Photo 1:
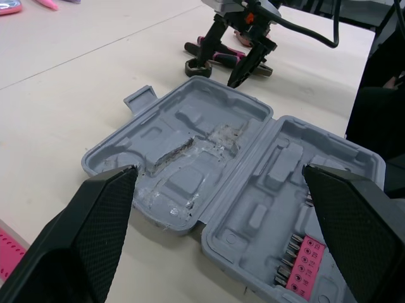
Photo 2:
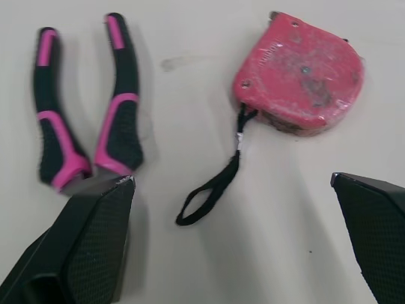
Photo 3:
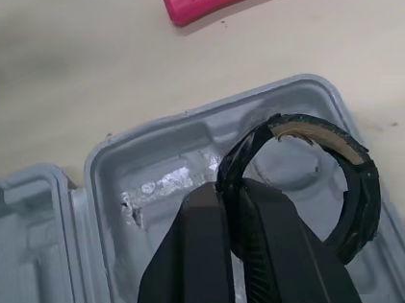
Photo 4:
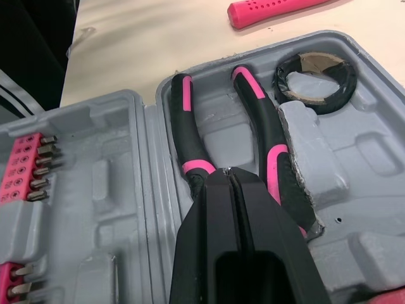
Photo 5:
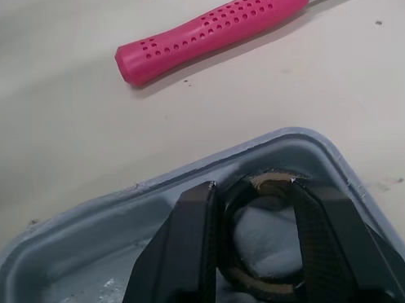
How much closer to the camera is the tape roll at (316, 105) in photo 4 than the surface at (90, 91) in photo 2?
0.044 m
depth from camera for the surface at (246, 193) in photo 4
0.073 m
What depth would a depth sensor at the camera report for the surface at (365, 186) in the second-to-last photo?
0.117 m
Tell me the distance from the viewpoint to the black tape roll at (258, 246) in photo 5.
0.101 m
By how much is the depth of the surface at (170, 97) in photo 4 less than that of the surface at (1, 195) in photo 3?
0.033 m
